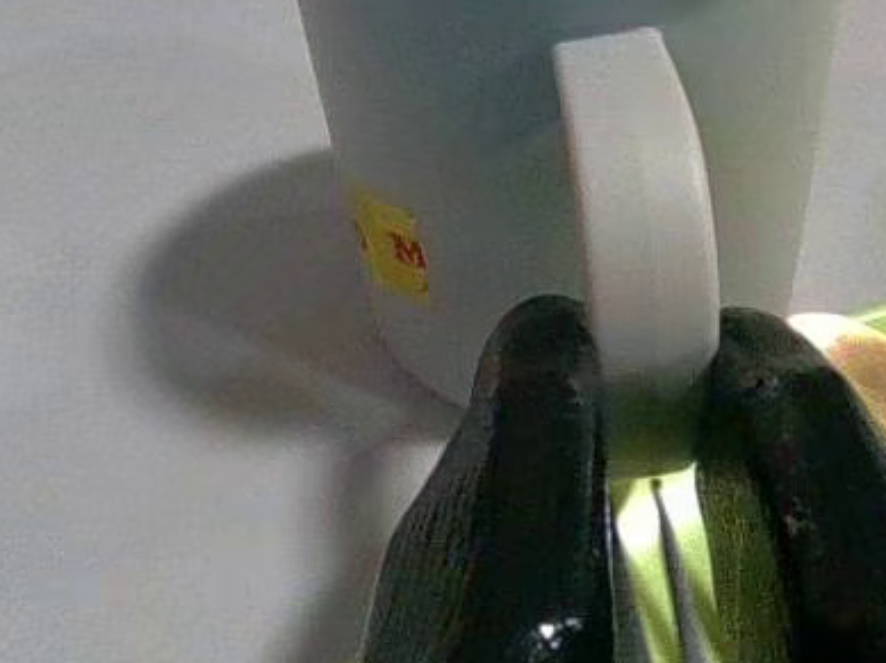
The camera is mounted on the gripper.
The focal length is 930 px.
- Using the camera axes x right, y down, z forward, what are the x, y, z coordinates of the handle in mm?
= 6, -4, 84
